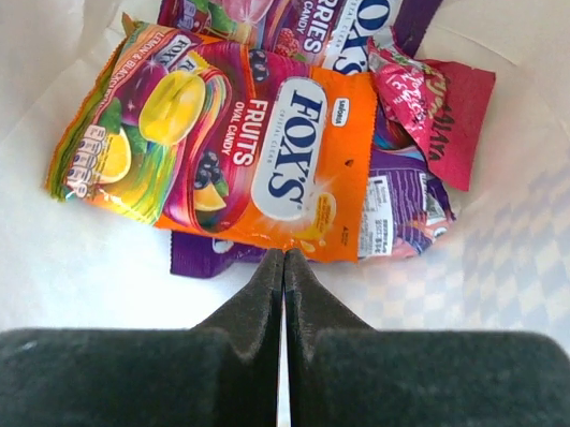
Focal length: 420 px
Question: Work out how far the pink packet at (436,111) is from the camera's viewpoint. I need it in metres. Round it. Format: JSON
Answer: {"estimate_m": 0.26}

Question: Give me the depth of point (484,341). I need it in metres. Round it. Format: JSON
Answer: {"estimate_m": 0.03}

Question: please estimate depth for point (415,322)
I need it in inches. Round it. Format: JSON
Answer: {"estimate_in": 10}

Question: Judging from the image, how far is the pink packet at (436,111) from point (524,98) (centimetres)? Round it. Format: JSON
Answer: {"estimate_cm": 5}

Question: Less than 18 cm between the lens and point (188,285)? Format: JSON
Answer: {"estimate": false}

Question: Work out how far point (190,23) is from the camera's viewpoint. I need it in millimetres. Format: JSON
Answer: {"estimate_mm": 274}

